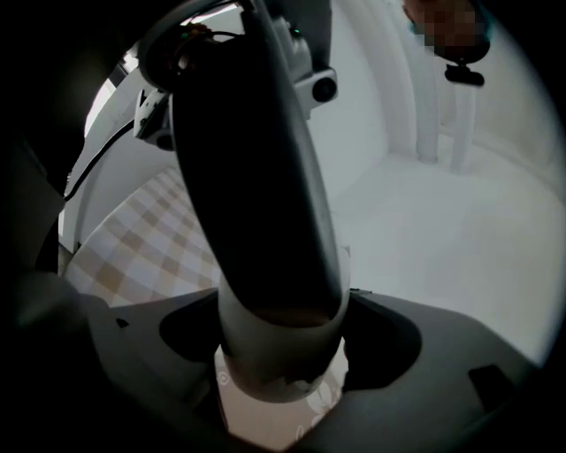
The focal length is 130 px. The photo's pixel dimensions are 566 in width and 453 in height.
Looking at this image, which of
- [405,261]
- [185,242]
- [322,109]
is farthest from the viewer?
[322,109]

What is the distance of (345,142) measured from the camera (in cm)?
62.5

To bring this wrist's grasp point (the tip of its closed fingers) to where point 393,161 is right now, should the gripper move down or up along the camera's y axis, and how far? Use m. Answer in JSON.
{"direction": "up", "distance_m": 0.477}

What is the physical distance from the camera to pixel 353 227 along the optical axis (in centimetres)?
60.7

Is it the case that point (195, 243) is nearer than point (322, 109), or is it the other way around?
point (195, 243)

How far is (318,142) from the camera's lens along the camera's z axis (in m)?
0.583

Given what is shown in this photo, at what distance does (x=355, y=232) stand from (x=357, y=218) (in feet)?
0.261

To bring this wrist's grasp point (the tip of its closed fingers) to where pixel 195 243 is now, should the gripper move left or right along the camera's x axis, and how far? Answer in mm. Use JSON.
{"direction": "left", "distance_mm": 189}

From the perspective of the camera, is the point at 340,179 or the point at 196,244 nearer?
the point at 196,244

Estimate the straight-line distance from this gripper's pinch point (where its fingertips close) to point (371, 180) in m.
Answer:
0.885

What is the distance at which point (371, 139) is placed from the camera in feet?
2.201

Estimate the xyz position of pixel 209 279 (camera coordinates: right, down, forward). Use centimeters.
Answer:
(-14.8, 10.9, 23.3)

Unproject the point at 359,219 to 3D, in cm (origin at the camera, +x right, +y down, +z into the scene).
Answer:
(37.9, -2.1, 61.5)

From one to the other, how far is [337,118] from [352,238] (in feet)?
1.979

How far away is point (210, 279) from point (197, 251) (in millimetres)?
66

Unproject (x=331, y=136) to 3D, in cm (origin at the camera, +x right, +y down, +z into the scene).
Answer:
(24.0, -44.4, 58.4)

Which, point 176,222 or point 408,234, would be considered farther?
point 408,234

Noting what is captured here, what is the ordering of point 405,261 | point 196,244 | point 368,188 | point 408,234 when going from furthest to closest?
point 368,188, point 408,234, point 405,261, point 196,244

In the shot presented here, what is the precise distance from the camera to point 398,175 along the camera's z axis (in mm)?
624

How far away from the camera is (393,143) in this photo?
71.2cm

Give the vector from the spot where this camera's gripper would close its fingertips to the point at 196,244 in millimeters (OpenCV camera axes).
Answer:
(-188, -7, 158)

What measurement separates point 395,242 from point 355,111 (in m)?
0.699

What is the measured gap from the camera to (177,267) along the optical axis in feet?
0.599

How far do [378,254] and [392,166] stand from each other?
0.625 metres

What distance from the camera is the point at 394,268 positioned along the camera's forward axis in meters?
0.404

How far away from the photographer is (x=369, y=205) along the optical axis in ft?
2.067

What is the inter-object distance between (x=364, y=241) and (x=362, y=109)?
725mm
